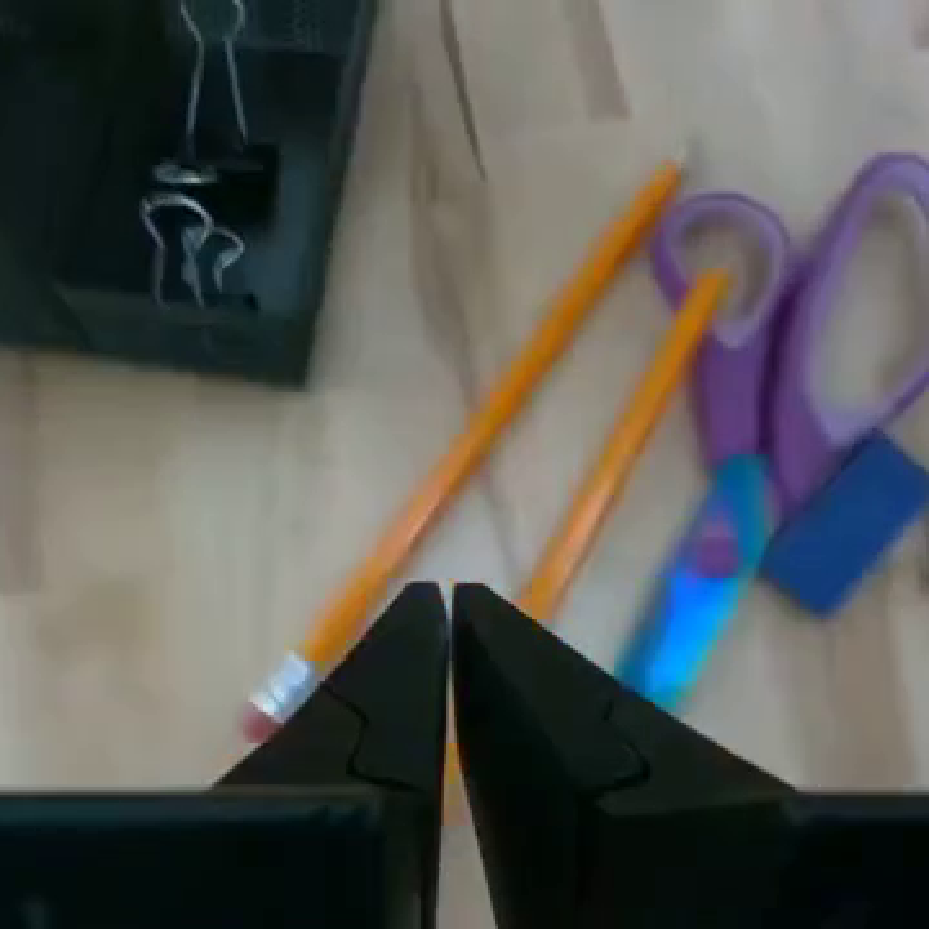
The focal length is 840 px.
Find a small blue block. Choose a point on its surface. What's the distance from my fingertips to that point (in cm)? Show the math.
Where the fingertips would meet: at (451, 618), depth ≈ 11.0 cm
Small blue block: at (850, 525), depth ≈ 19.3 cm
Ahead = object depth − fingertip depth = 19.3 − 11.0 = 8.3 cm
Right of the fingertips ≈ 10.1 cm
Down from the fingertips ≈ -0.7 cm
Total distance = √(ahead² + right² + down²) = √(8.3² + 10.1² + (-0.7)²) = 13.1 cm
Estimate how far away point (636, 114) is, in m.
0.233
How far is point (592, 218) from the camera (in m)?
0.223
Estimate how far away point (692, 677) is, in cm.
18.3
